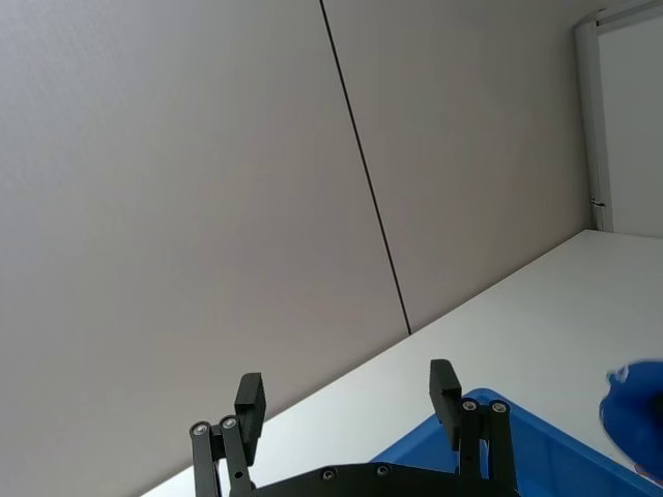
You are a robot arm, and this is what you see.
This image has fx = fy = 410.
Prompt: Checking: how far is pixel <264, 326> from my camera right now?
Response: The image puts pixel <264, 326> at a depth of 50.4 cm.

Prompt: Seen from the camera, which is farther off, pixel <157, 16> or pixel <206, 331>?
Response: When pixel <157, 16> and pixel <206, 331> are compared by camera distance, the farther is pixel <206, 331>.

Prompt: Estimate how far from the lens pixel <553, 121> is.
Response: The camera depth at pixel <553, 121> is 67.2 cm.

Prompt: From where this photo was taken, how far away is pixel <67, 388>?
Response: Pixel <67, 388> is at a depth of 41.0 cm.

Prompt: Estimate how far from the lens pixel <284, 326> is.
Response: Relative to the camera, pixel <284, 326> sits at a depth of 51.6 cm.

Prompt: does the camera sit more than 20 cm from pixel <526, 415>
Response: Yes

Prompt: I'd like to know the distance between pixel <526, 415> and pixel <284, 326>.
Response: The estimated distance from pixel <284, 326> to pixel <526, 415> is 29.1 cm.

